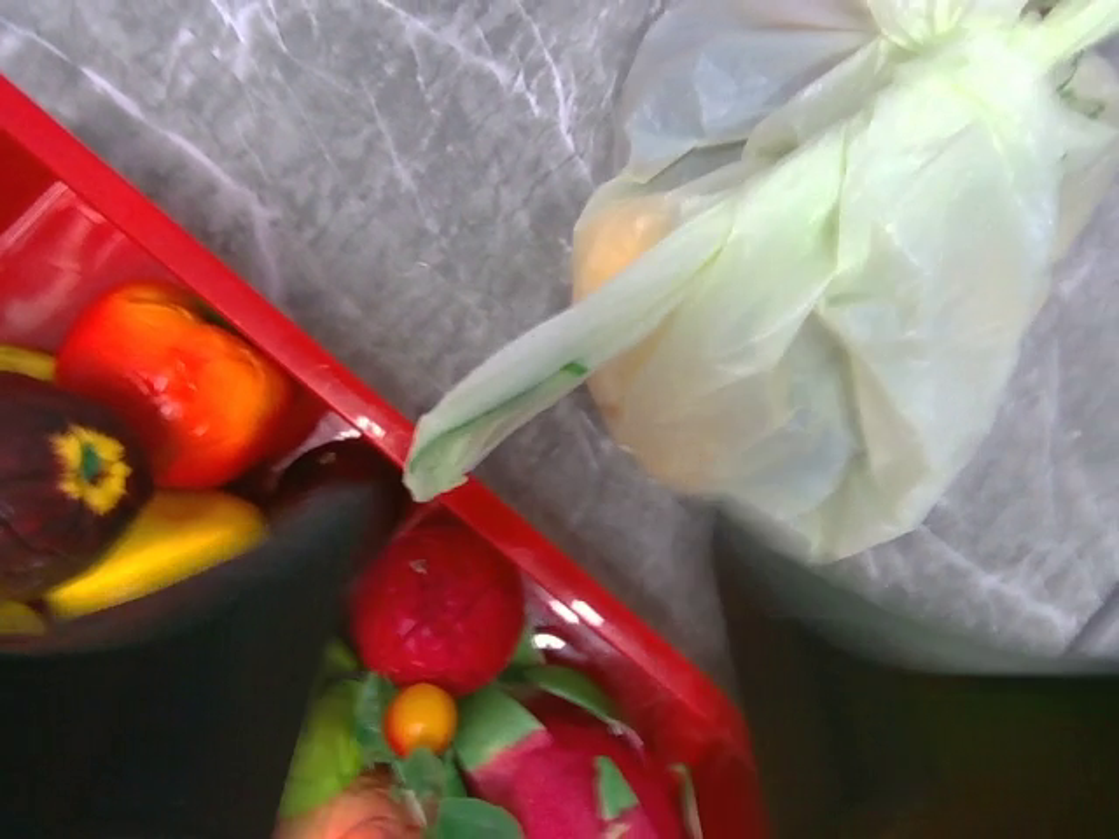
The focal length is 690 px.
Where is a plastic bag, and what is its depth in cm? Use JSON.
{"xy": [852, 191], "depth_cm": 19.0}
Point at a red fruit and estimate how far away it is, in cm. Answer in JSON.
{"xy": [437, 610], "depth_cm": 24.2}
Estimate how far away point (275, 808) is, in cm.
9.3
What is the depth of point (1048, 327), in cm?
35.6
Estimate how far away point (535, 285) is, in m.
0.32
